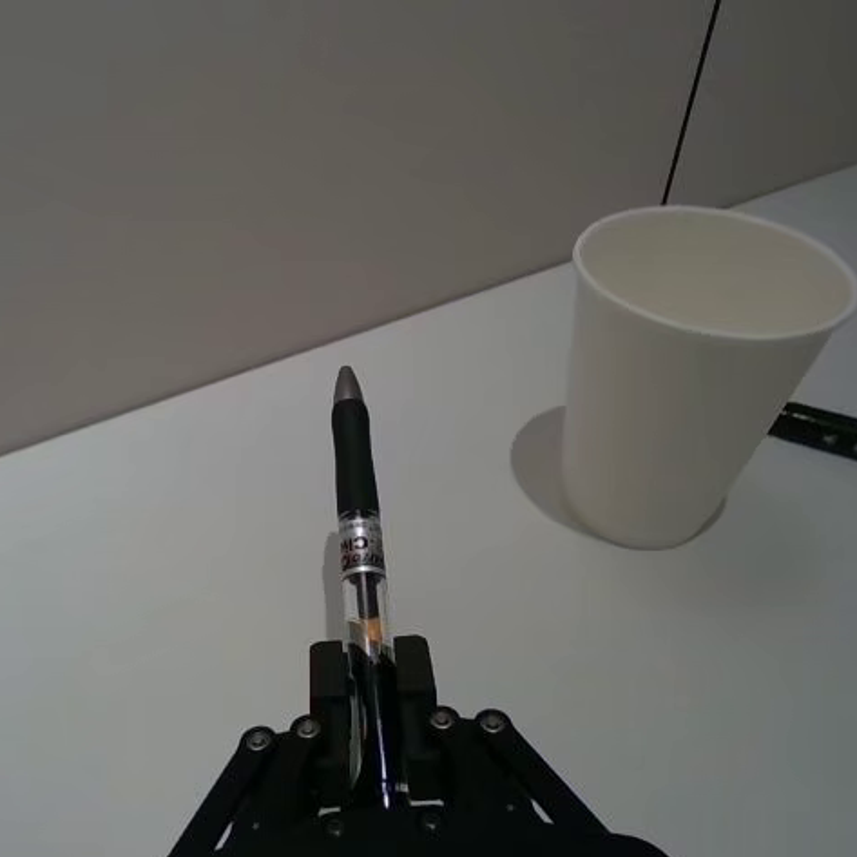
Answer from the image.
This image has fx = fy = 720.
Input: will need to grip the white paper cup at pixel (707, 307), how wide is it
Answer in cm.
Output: 7.8 cm, roughly.
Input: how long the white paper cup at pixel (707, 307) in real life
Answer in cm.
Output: I'd guess 12.3 cm.
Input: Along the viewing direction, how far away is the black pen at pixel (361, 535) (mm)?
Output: 183 mm.
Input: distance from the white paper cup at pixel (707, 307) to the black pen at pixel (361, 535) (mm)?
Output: ~179 mm
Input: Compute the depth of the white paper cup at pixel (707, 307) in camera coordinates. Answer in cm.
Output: That's 27.4 cm.
